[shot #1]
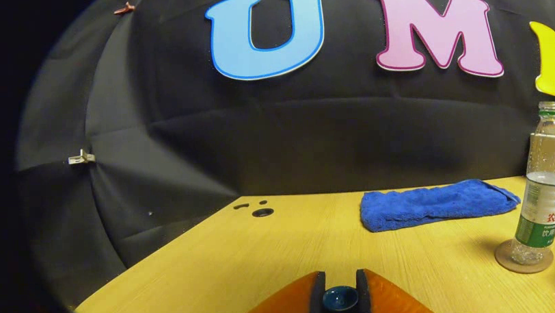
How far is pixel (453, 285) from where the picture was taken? 14.0cm
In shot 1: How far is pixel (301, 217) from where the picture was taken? 46.1cm
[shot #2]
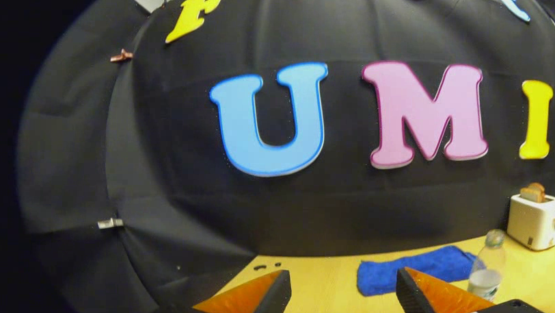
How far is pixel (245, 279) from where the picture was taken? 59.4cm
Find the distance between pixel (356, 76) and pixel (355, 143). 19.9cm
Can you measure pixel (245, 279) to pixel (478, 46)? 108.8cm
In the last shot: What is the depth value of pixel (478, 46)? 35.2cm
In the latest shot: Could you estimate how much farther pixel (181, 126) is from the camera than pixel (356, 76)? 18.5cm
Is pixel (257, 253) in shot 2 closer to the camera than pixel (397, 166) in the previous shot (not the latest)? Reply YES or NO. NO
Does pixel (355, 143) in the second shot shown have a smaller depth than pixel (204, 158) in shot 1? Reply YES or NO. YES
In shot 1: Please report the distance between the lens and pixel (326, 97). 46.9cm
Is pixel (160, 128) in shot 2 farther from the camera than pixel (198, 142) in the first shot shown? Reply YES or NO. YES
